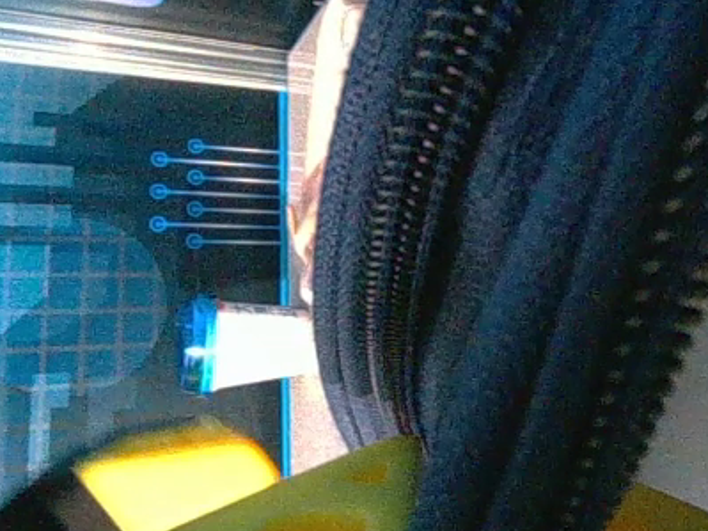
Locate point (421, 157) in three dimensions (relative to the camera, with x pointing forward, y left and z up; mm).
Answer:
(83, -8, 13)

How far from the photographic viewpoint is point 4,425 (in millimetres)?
733

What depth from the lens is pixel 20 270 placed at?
2.451 feet

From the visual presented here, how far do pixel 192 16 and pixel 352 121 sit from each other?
720mm

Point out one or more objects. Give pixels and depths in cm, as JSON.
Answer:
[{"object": "zipper teeth", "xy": [474, 82], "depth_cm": 7.8}]

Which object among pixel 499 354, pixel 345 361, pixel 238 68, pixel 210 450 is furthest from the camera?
pixel 238 68

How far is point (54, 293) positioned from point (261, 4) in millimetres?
366

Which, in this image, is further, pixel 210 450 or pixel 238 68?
pixel 238 68

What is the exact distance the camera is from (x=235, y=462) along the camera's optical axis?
8.55 inches

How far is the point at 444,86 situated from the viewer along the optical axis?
0.079 meters

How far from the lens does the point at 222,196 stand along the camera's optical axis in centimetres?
81.8

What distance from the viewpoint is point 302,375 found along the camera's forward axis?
0.706 meters

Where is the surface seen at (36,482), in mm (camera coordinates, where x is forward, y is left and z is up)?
(242, 101, -69)

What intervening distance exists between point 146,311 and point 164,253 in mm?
65

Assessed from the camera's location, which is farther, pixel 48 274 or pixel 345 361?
pixel 48 274

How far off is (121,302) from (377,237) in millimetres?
729

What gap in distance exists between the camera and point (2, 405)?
28.89 inches

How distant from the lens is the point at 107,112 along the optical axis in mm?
785
